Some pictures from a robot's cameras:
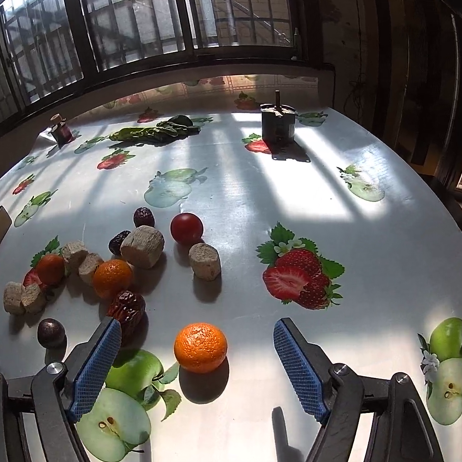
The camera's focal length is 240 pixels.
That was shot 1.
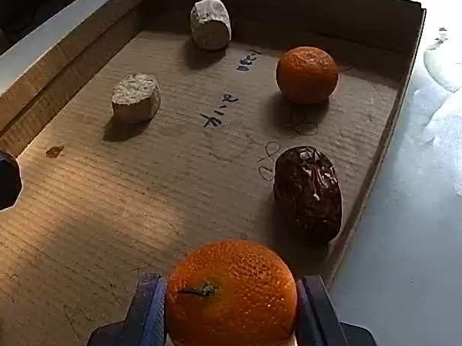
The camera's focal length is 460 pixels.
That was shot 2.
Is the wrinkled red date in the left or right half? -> Right.
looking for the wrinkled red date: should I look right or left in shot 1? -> Left.
